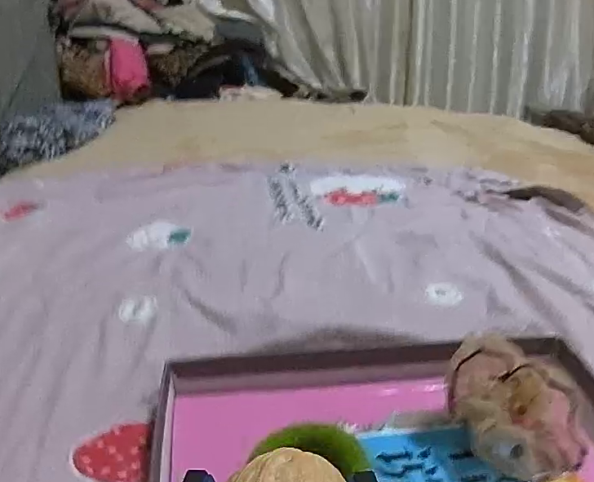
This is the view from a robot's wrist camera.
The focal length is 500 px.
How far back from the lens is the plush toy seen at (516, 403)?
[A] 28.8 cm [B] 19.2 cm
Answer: [A]
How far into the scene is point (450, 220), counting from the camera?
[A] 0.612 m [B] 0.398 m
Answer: [A]
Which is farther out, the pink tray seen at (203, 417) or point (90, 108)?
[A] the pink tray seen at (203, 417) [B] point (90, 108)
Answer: [B]
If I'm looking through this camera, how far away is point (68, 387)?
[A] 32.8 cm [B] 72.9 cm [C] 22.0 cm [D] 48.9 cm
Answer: [A]
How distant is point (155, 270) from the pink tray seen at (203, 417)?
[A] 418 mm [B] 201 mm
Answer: [B]
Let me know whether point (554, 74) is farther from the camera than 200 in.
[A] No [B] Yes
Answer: [A]
